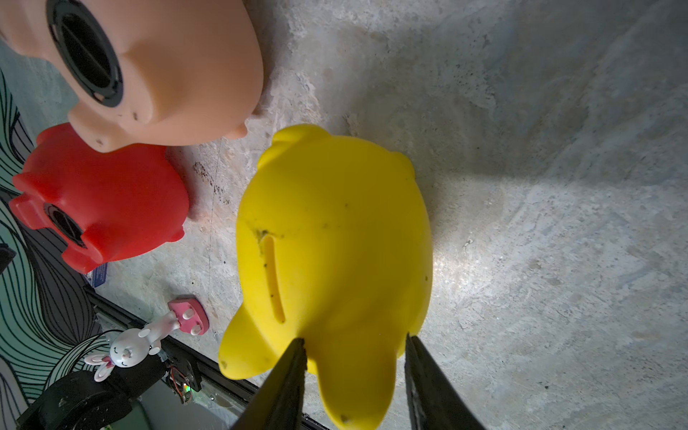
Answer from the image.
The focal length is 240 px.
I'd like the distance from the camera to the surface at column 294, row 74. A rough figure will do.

Roughly 0.18 metres

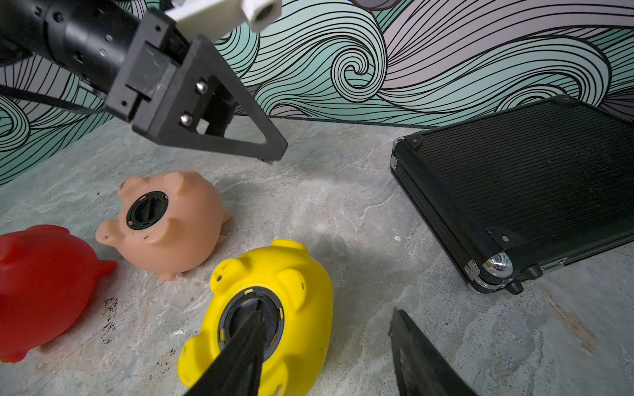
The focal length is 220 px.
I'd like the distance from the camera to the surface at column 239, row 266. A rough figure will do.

Roughly 0.17 metres

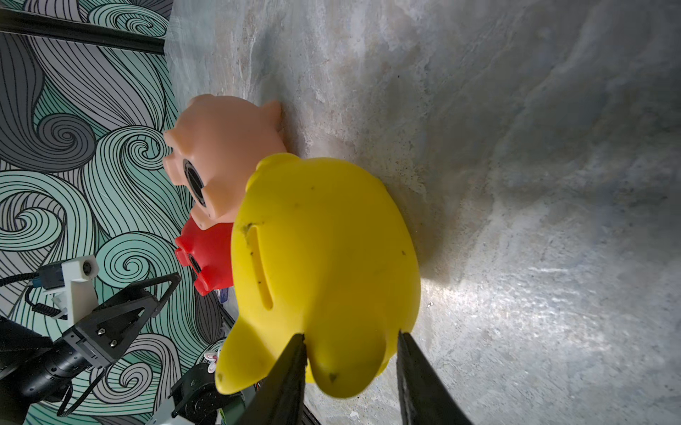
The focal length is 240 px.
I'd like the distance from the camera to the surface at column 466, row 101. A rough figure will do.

Roughly 0.13 metres

